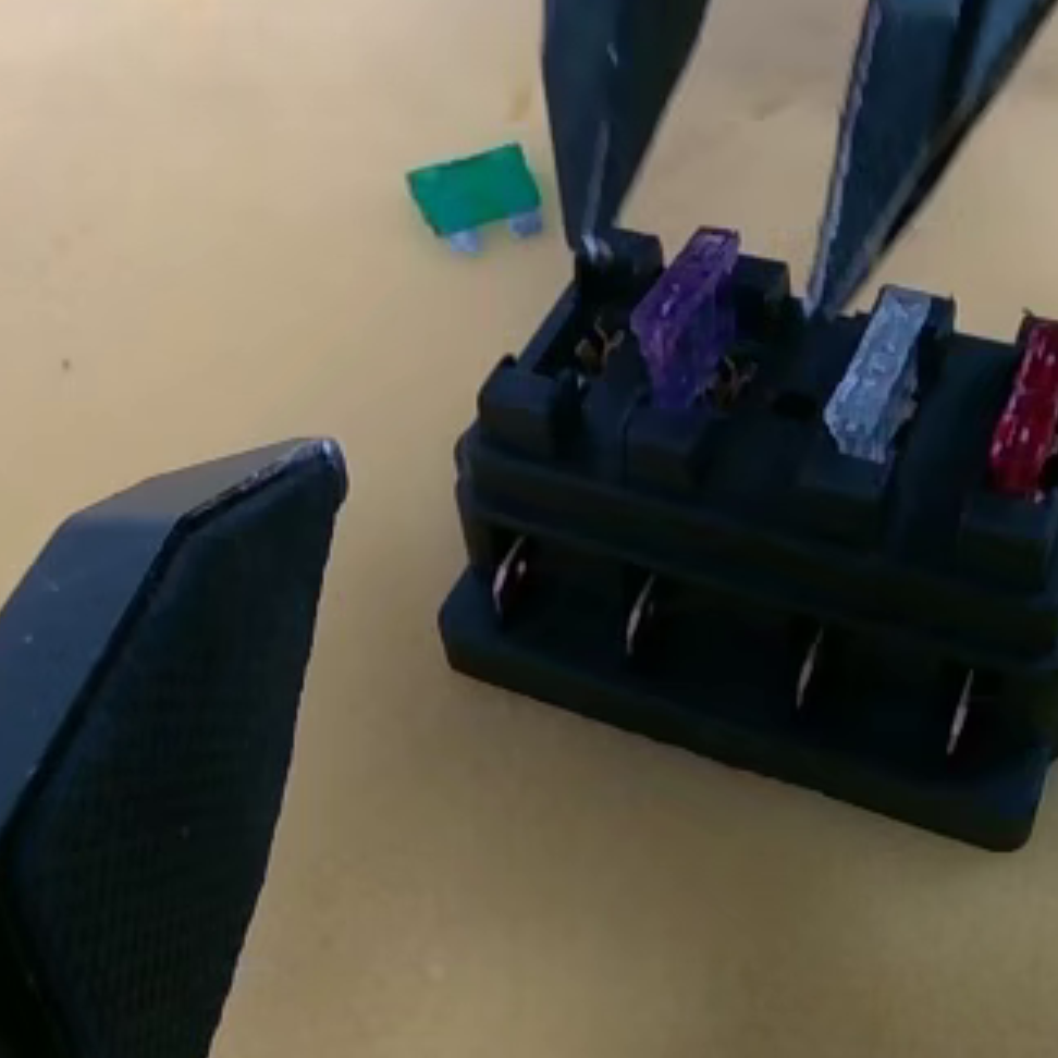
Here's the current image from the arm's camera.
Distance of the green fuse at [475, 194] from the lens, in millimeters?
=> approximately 200 millimeters
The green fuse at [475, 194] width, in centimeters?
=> approximately 1.3 centimeters
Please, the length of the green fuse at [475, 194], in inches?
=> approximately 0.7 inches
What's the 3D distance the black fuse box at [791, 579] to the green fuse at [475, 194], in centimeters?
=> approximately 10.0 centimeters
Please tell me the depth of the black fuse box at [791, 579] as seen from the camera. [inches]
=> approximately 4.8 inches
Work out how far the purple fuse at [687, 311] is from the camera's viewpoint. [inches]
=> approximately 5.0 inches
